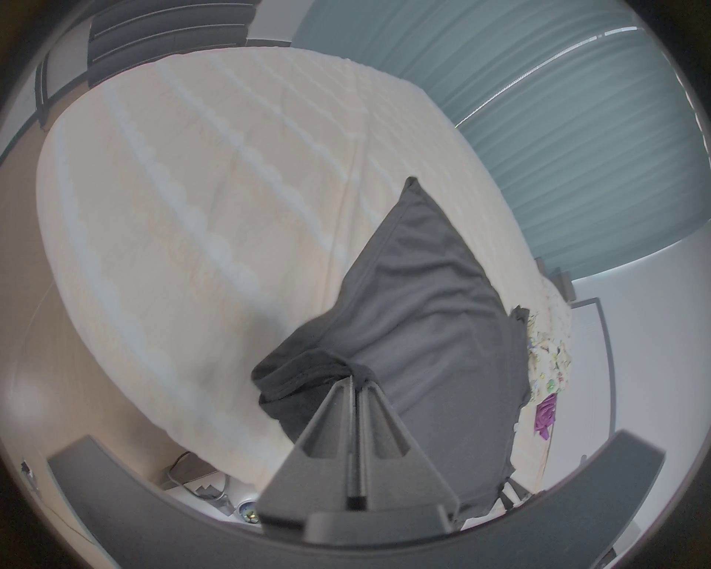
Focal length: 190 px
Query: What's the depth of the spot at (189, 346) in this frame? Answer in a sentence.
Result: Seen from the camera, the spot at (189, 346) lies at a depth of 0.090 metres.
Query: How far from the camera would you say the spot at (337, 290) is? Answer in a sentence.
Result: From where the picture was taken, the spot at (337, 290) is about 0.152 metres away.
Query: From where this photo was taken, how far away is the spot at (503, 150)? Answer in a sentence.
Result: Looking through the camera, the spot at (503, 150) is about 0.977 metres away.
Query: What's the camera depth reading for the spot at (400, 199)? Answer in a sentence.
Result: The camera depth at the spot at (400, 199) is 0.235 metres.
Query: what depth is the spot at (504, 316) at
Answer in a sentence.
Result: From the lens, the spot at (504, 316) is about 0.340 metres away.
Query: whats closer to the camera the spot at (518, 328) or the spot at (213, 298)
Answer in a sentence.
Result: Of the spot at (518, 328) and the spot at (213, 298), the lower depth value goes to the spot at (213, 298).
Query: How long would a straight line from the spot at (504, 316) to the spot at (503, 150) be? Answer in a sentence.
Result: The 3D distance between the spot at (504, 316) and the spot at (503, 150) comes to 1.412 metres.
